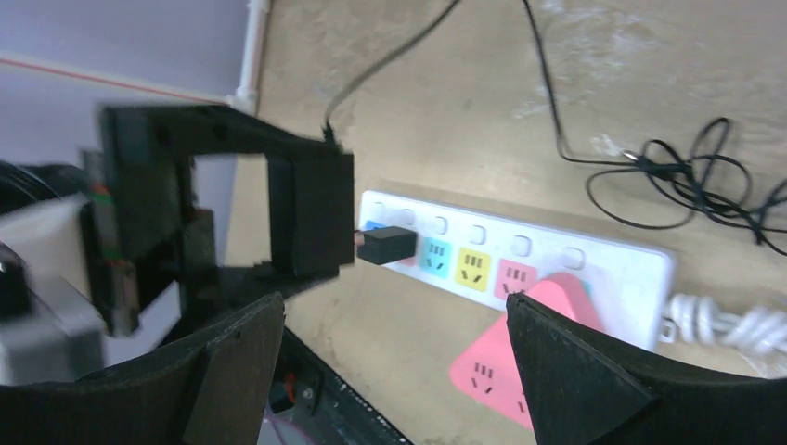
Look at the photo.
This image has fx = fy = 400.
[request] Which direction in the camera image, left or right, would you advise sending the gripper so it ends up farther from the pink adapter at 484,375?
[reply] Left.
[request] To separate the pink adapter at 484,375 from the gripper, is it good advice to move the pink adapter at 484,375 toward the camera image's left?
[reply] No.
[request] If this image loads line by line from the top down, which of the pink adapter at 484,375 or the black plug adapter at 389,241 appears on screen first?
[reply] The black plug adapter.
